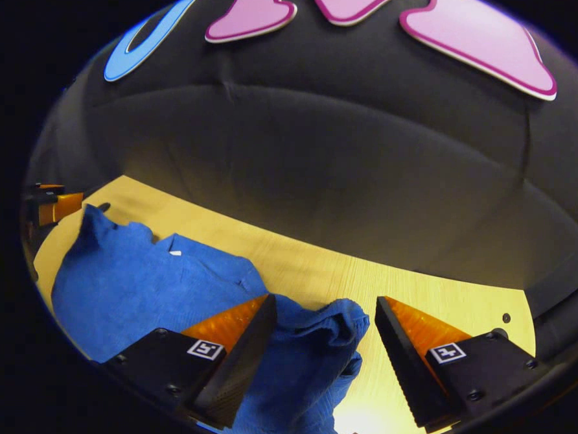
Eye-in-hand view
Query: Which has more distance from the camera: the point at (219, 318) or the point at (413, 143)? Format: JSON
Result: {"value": "point at (413, 143)"}
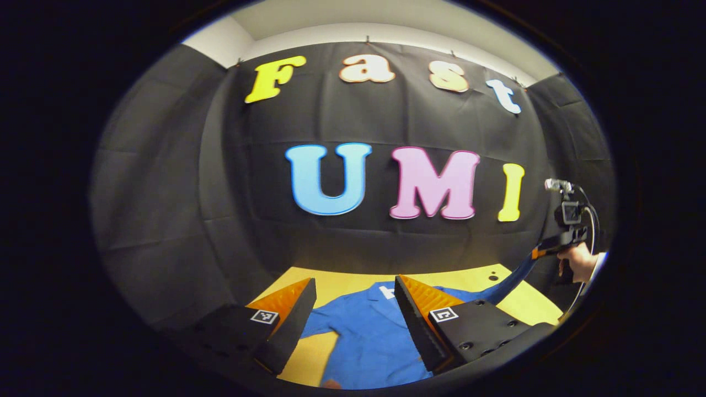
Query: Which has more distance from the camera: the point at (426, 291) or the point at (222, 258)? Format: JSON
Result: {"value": "point at (222, 258)"}
